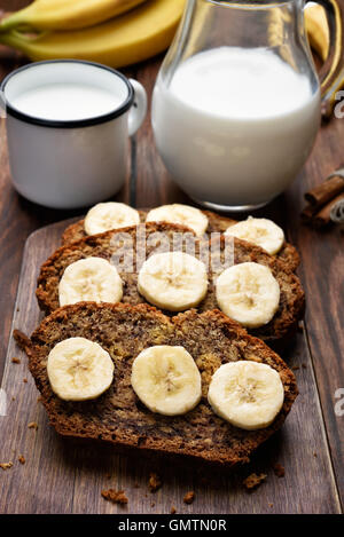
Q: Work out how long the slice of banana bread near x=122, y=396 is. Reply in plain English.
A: The estimate for the length of the slice of banana bread near x=122, y=396 is 120 mm.
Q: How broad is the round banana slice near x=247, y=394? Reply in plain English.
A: The round banana slice near x=247, y=394 is approximately 32 mm in width.
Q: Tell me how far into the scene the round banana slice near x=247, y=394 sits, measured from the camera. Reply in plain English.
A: The round banana slice near x=247, y=394 has a depth from the camera of 444 mm.
